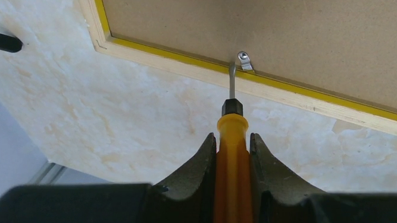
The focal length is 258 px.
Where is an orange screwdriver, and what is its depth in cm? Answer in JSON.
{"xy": [232, 122], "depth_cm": 12.5}
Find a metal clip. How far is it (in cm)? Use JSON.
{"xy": [243, 61], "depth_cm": 20.1}
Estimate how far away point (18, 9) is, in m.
0.238
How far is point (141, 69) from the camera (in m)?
0.250
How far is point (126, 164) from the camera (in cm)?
42.0
